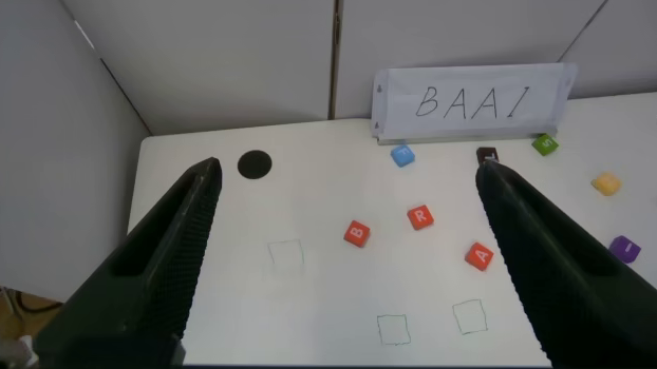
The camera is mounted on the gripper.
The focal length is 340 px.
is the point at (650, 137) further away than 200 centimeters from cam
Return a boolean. false
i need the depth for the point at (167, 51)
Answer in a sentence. The z-distance from the camera to the point at (167, 51) is 47.5 centimeters.
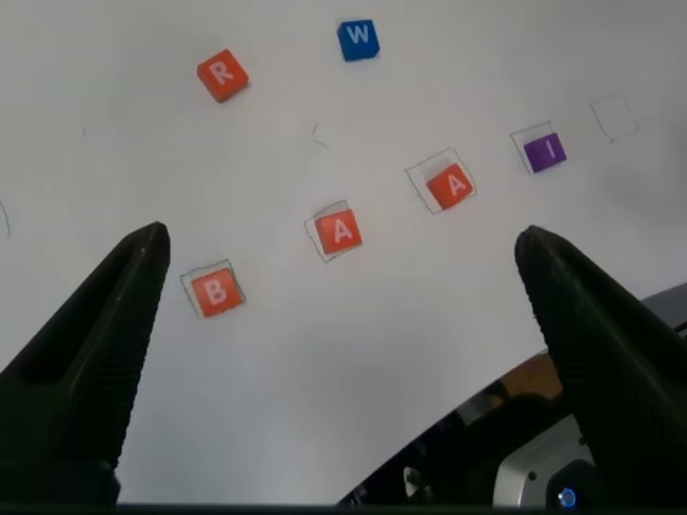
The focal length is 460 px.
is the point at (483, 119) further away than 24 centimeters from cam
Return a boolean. true
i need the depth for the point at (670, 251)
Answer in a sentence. The z-distance from the camera to the point at (670, 251) is 51.8 centimeters.
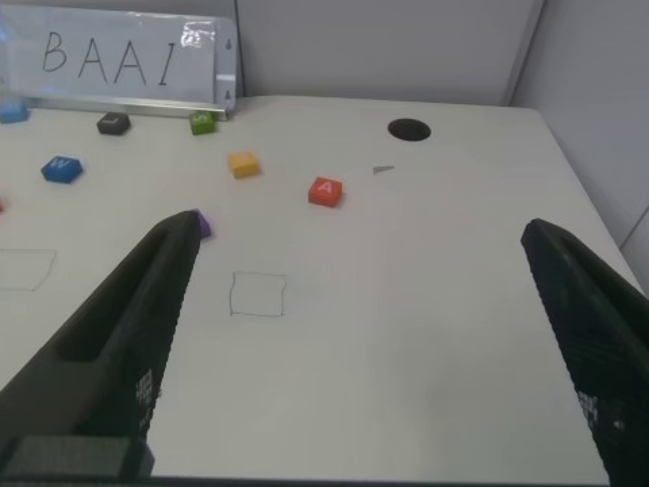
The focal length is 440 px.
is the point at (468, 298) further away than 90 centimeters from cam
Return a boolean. false
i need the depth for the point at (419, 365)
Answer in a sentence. The z-distance from the camera to the point at (419, 365) is 34.8 centimeters.
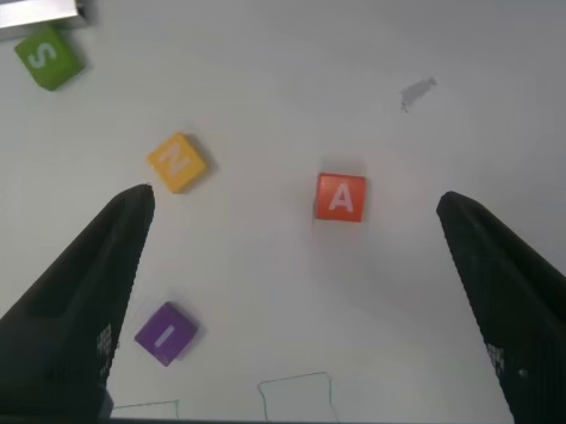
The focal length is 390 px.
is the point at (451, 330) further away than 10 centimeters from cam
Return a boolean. true
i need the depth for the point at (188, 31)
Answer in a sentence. The z-distance from the camera to the point at (188, 31) is 26.4 centimeters.
